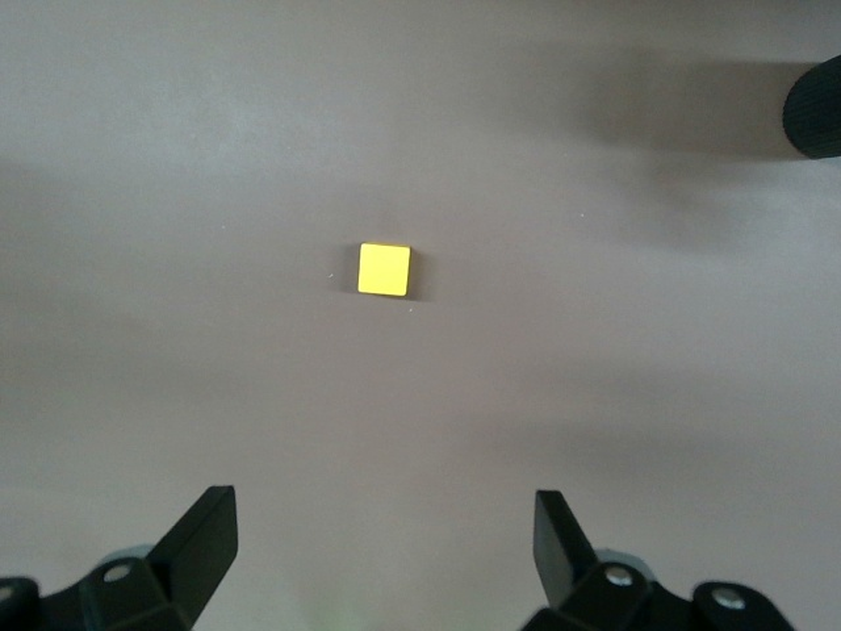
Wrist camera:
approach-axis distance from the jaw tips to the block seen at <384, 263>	37.2 centimetres
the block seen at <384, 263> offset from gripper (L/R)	Left by 2.6 centimetres
